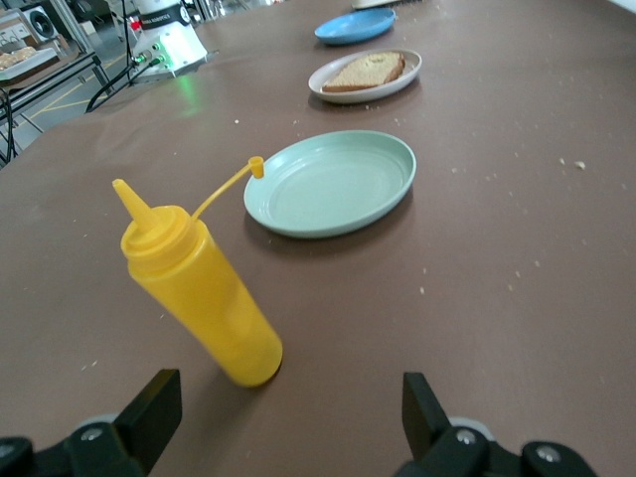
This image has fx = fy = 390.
- the yellow squeeze bottle relative offset (hand frame) (inches; use signs: + is right and down and forward): [-2.5, -1.7, +1.6]
- approach-axis distance from the fingertips to the mint green plate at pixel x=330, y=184 (inches): 12.3
- the mint green plate lateral side relative to the gripper: right
- vertical aim offset for the mint green plate, gripper frame (inches; positive means down): -3.6
